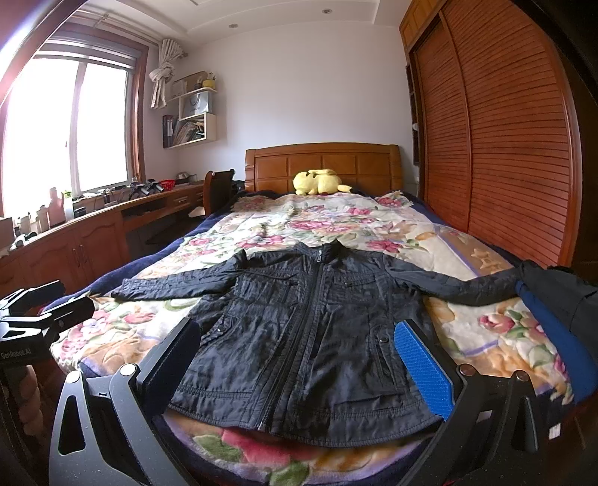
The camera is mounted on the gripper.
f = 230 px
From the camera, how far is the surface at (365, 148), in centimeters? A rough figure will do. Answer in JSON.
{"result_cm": 190}
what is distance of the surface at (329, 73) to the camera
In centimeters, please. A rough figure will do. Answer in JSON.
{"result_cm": 173}
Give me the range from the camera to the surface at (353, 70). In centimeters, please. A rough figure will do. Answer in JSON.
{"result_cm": 168}
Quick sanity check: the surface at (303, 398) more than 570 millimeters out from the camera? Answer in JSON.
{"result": false}
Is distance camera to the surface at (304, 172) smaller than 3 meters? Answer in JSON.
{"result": true}
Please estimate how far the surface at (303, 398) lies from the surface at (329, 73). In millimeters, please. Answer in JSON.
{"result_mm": 2427}
